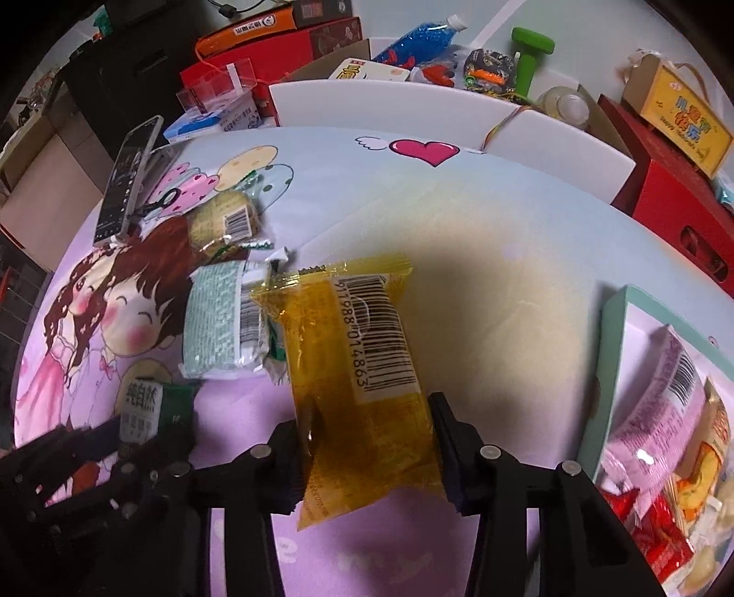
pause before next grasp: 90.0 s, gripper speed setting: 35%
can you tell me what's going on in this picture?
a black gripper is around a wrapped packet over a table with a cartoon-print cover, with more snacks and boxes around it.
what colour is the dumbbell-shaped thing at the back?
it's green.
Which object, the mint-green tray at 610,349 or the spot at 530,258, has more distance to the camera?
the spot at 530,258
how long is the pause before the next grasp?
the pause is 90.0 s.
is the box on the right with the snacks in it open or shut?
open at the top
